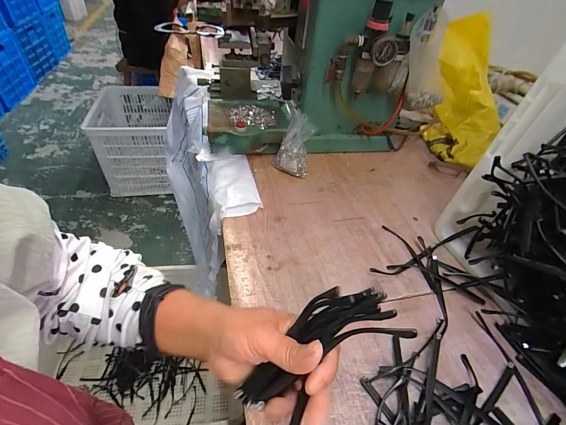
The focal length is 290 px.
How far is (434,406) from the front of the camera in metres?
0.320

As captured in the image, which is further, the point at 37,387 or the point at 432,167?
the point at 432,167

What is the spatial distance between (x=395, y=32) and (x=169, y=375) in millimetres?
1113

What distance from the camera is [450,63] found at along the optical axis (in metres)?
0.722

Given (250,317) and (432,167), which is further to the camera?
(432,167)

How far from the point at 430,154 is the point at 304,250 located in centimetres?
45.3

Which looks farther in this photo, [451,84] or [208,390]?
[208,390]

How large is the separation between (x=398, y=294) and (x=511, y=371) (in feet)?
0.487

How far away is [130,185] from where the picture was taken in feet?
5.011

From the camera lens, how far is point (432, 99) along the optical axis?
1.860 feet

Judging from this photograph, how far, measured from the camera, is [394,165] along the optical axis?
2.202ft

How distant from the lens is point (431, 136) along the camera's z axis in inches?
29.92

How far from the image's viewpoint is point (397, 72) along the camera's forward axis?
553 millimetres

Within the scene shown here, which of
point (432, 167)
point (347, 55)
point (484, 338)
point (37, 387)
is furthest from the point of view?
point (432, 167)

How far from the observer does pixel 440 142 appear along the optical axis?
723mm

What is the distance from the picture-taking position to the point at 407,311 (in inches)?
16.10

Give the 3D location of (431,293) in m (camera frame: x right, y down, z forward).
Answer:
(0.218, 0.119, 0.432)

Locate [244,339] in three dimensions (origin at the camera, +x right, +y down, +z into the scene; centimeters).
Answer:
(-2.9, 9.7, 22.4)

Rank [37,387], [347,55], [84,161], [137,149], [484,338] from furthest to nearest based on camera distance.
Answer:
[84,161]
[137,149]
[347,55]
[484,338]
[37,387]

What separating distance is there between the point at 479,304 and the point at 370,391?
0.219 m

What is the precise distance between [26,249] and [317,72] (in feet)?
1.731

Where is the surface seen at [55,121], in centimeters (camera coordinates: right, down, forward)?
(-157.2, -62.5, 203.5)

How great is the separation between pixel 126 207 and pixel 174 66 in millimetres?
764
